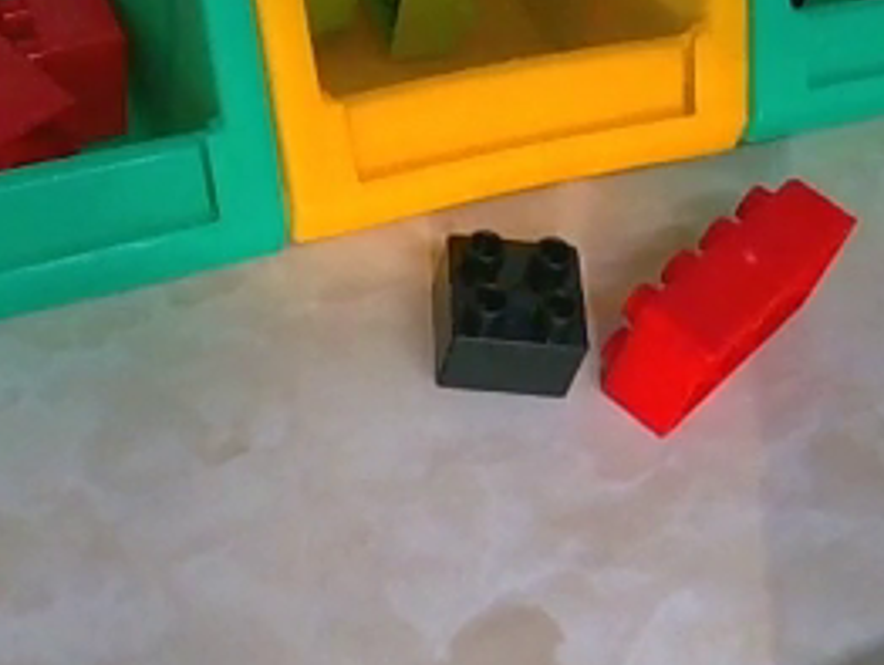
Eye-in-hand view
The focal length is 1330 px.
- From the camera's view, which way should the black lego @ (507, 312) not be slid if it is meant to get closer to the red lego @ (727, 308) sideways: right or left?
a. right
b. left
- b.
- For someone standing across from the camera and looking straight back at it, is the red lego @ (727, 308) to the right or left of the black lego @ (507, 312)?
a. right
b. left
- b.
